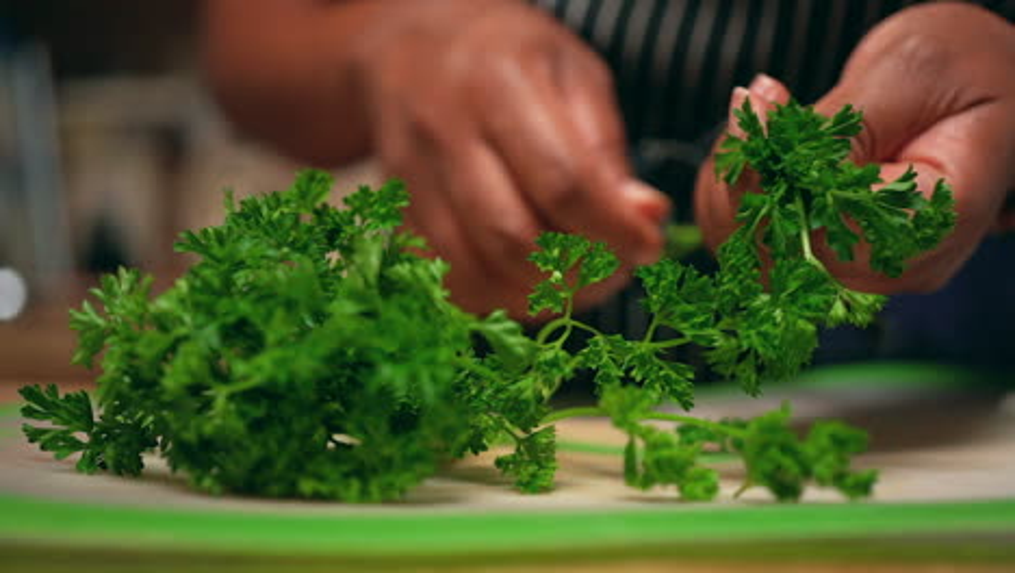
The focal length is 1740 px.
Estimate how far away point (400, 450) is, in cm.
47.3
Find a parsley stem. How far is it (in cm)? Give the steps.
Pixel: (653, 415)
Opposite edges: (549, 413), (744, 433)
Size in pixels = sqrt((744 - 549)^2 + (433 - 413)^2) = 196 px
Real size: about 5.6 cm
Distance = focal length * real size / size in pixels = 1740 * 5.6 / 196 = 49.7 cm
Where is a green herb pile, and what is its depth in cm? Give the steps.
Pixel: (445, 378)
Opposite edges: (29, 398), (953, 222)
Size in pixels = sqrt((953 - 29)^2 + (398 - 222)^2) = 941 px
Real size: about 26.4 cm
Distance = focal length * real size / size in pixels = 1740 * 26.4 / 941 = 48.8 cm
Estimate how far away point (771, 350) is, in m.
0.508
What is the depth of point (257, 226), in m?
0.518
